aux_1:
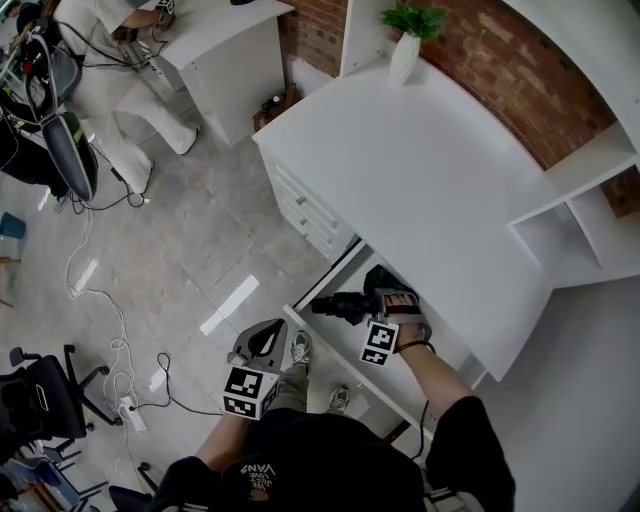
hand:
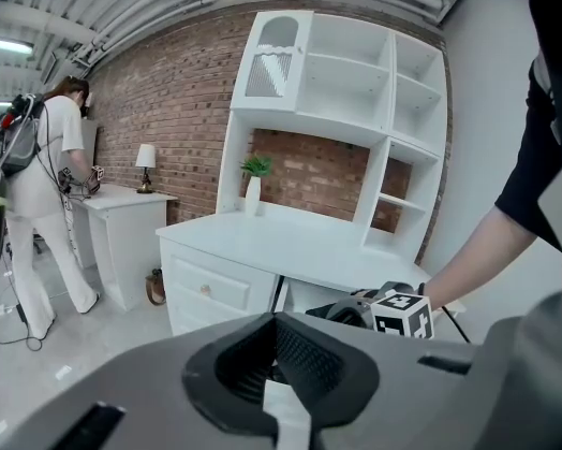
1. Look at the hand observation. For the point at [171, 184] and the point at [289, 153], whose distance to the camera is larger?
Between the point at [171, 184] and the point at [289, 153], the more distant from the lens is the point at [171, 184].
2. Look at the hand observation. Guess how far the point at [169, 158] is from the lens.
From where the picture was taken, the point at [169, 158] is about 1.098 m away.
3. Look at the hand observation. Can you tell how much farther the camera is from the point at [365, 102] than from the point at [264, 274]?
From the camera, the point at [365, 102] is more distant than the point at [264, 274] by 0.361 m.
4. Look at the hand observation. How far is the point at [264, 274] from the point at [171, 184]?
Going straight from the point at [264, 274] to the point at [171, 184] covers 1.215 m.
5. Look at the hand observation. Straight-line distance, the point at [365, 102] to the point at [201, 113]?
Between the point at [365, 102] and the point at [201, 113], the distance is 1.093 m.
